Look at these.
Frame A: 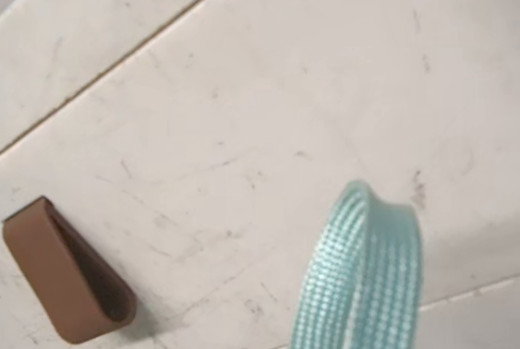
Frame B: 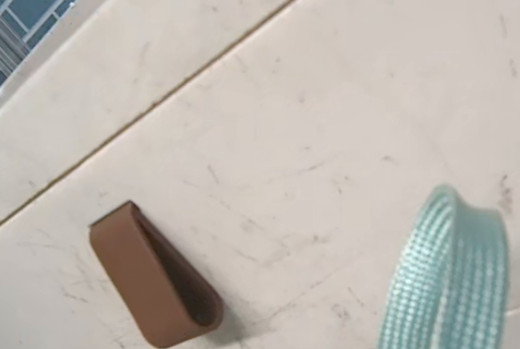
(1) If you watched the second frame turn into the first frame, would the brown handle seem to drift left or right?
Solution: left
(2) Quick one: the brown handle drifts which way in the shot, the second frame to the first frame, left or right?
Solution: left
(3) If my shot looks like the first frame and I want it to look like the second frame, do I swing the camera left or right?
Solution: left
